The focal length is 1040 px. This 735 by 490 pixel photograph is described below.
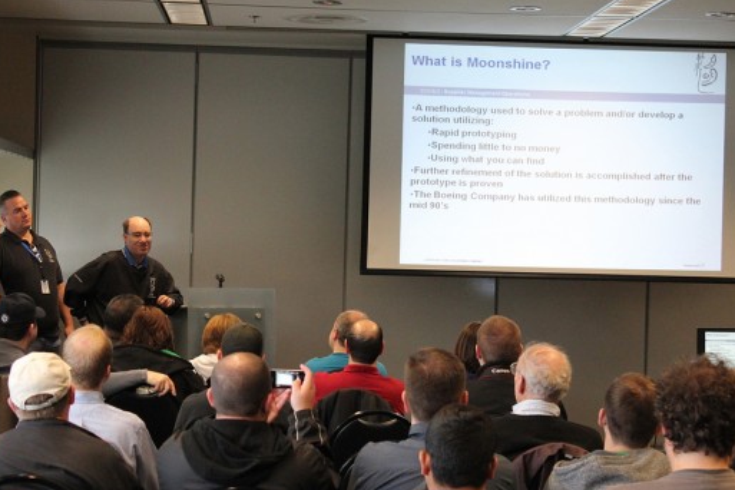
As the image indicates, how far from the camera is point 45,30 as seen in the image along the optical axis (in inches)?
305

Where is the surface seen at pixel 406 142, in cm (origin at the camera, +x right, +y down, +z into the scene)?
(28, -75, 763)

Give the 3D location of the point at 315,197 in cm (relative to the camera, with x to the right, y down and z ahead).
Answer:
(-41, -38, 821)

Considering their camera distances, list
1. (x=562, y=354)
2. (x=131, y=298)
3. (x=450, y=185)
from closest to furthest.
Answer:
(x=562, y=354) → (x=131, y=298) → (x=450, y=185)

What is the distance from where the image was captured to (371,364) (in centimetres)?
473

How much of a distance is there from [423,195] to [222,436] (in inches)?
186

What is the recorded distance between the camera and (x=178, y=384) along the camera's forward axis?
464cm

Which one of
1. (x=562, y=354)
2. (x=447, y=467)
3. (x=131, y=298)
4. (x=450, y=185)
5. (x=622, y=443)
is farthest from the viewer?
(x=450, y=185)

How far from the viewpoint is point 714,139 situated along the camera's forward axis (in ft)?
25.3

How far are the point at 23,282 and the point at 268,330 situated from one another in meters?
1.52

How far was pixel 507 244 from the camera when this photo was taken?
7702 mm

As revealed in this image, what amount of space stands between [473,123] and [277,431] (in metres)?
4.81

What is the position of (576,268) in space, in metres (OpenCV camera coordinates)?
(1.55, 0.18, 7.75)

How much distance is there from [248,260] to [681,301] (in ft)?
11.4

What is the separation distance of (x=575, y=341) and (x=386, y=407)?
426 cm

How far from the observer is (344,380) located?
463 cm

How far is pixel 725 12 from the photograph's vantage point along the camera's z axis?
6.60 metres

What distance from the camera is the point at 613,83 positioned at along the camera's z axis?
768cm

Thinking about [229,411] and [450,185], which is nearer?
[229,411]

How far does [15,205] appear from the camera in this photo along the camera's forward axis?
6.34 meters

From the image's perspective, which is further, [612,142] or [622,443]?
[612,142]

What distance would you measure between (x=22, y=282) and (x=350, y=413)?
2865mm

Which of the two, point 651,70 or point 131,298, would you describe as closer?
point 131,298
